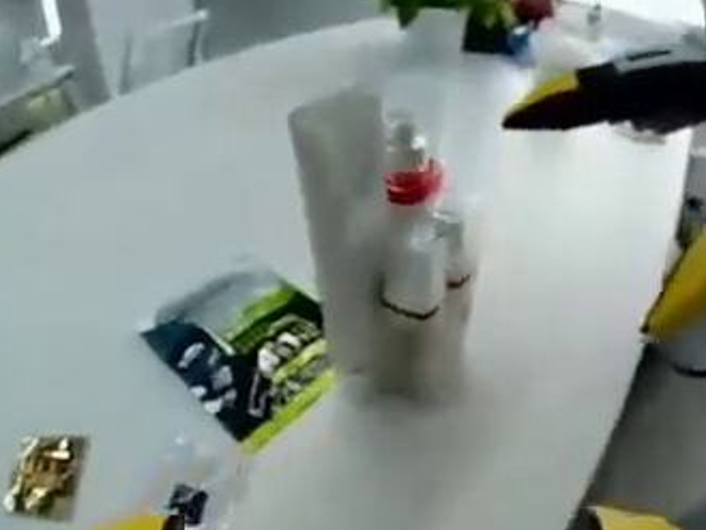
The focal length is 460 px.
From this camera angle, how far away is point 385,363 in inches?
9.95

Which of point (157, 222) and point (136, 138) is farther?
point (136, 138)

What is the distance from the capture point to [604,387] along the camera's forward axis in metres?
0.268

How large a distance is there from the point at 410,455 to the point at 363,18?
2669 millimetres

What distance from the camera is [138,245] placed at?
0.435 m

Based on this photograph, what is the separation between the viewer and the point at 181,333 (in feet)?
1.089

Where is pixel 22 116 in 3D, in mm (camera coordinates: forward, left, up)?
(3218, 3019, 1471)

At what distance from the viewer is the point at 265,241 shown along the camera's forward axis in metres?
0.419

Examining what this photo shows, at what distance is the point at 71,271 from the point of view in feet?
1.357

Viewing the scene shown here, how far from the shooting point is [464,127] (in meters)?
0.618

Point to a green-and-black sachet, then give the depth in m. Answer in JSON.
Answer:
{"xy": [247, 357], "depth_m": 0.310}

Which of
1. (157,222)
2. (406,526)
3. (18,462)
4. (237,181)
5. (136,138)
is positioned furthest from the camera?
(136,138)

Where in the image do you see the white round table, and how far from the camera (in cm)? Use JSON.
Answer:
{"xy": [1, 288], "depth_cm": 40.7}

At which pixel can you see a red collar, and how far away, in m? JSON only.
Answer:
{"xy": [410, 187], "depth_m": 0.230}

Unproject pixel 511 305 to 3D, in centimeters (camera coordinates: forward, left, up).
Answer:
(33.4, -12.2, -3.0)

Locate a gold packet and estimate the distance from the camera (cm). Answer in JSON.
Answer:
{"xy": [43, 473], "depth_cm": 23.6}

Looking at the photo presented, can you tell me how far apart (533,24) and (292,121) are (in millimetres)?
1082

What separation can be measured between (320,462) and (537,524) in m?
0.129

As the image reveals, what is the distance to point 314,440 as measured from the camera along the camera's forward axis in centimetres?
25.5

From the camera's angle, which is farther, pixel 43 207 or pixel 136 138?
pixel 136 138

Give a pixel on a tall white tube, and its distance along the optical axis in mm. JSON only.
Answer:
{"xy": [340, 219], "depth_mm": 192}

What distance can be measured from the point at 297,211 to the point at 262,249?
2.62 inches
